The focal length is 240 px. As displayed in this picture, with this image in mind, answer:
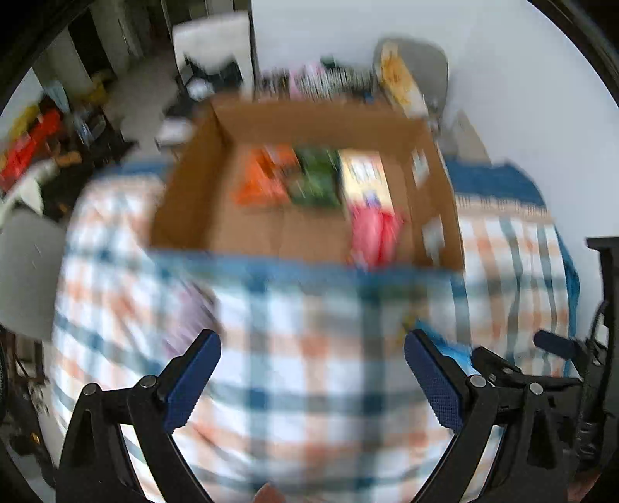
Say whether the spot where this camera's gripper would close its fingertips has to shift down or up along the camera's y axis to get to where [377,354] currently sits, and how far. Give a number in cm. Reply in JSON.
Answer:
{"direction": "down", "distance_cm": 7.8}

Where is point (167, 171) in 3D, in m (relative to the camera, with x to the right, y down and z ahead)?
(-0.251, -0.160, 0.345)

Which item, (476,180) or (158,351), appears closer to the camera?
(158,351)

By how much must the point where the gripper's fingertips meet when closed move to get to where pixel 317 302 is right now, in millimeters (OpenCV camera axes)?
(10, 14, 154)

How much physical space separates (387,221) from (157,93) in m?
2.508

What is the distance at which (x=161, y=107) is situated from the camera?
139.6cm

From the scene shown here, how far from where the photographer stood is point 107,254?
28.7 centimetres

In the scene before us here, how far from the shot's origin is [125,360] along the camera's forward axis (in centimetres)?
23.5

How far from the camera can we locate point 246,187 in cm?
30.7

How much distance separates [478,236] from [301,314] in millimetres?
306

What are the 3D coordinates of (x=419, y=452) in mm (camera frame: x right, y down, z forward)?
(152, 262, 223)

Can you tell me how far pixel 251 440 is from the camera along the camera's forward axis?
0.729ft

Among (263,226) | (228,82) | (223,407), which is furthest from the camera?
(228,82)

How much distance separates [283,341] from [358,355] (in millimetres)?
91

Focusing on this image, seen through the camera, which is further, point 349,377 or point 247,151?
point 247,151

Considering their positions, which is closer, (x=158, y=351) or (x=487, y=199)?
(x=158, y=351)

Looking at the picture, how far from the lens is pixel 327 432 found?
0.232 m

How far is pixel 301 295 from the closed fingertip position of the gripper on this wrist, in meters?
0.157

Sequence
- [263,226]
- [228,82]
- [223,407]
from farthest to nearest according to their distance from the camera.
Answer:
[228,82], [263,226], [223,407]

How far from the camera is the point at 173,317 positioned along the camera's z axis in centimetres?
26.7

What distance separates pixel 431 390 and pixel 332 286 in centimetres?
21.6

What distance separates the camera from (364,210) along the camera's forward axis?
0.268m

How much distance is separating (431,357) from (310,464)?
25.4cm

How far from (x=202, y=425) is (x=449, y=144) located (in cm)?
116.8

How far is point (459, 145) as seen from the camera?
79.8 centimetres

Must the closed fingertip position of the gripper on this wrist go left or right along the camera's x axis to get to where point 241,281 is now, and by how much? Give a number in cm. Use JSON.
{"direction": "left", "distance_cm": 8.3}

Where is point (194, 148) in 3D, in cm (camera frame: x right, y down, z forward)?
(-15.8, -15.7, 27.4)
